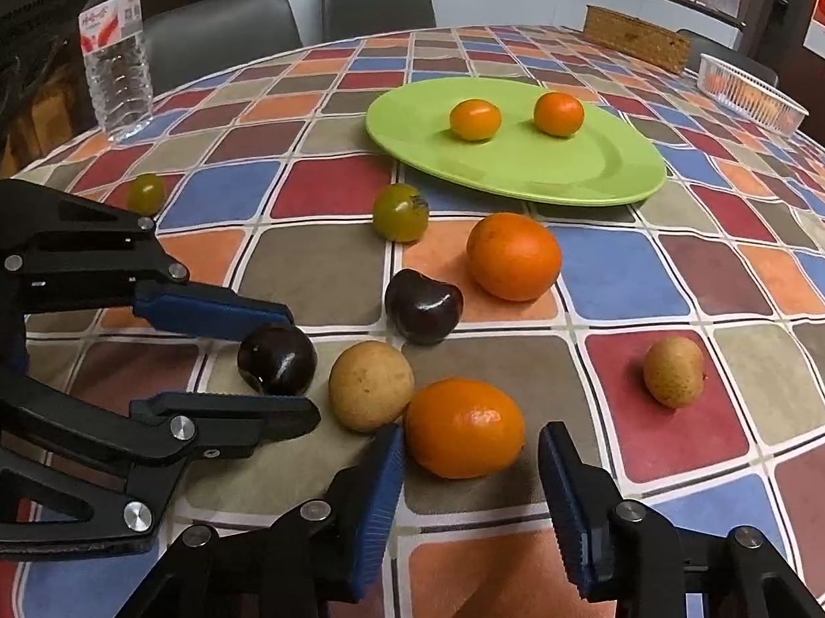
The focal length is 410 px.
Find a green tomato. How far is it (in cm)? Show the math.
Position in the image: (400, 209)
Edges: (372, 213), (428, 213)
Apparent span = 428 − 372 = 56 px
Physical span ≈ 2.6 cm
Depth = focal length × physical span ÷ apparent span = 410 × 2.6 ÷ 56 = 19.0 cm
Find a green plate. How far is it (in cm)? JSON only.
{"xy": [608, 163], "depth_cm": 27.5}
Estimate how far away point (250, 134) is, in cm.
27.1
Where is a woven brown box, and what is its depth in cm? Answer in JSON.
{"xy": [624, 33], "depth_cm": 73.7}
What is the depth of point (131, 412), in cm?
7.8
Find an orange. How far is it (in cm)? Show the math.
Position in the image: (464, 426)
Edges: (404, 428), (524, 428)
Apparent span = 524 − 404 = 120 px
Physical span ≈ 3.5 cm
Depth = focal length × physical span ÷ apparent span = 410 × 3.5 ÷ 120 = 12.0 cm
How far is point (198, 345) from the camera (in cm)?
14.3
